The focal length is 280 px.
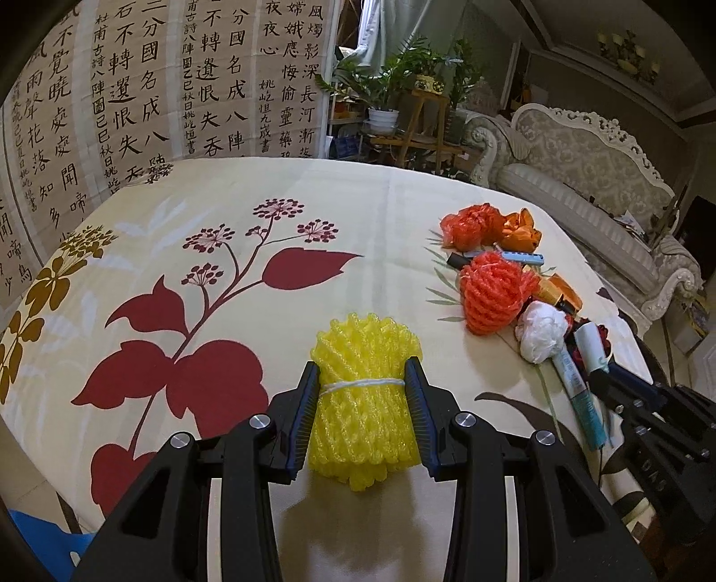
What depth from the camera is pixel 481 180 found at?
1546 millimetres

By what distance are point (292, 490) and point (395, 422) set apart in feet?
0.221

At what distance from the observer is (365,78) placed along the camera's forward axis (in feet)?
3.359

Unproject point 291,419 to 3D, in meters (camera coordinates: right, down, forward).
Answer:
(-0.022, 0.038, 0.079)

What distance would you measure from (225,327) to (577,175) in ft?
7.715

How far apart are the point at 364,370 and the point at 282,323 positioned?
9.2cm

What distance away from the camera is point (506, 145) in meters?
1.336

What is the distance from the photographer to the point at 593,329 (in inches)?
5.71

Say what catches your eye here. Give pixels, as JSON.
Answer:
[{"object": "calligraphy screen", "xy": [134, 90]}]

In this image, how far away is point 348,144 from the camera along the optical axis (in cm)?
142.2

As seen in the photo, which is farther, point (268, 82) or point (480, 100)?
point (480, 100)

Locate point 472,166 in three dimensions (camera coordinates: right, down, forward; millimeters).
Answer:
(740, -893, 1564)

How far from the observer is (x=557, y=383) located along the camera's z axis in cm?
16.8

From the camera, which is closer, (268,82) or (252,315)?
(252,315)

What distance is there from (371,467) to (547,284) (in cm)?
22.9

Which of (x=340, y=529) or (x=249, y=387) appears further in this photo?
(x=249, y=387)

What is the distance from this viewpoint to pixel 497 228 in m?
0.266

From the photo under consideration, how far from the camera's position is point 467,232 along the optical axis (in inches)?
9.83
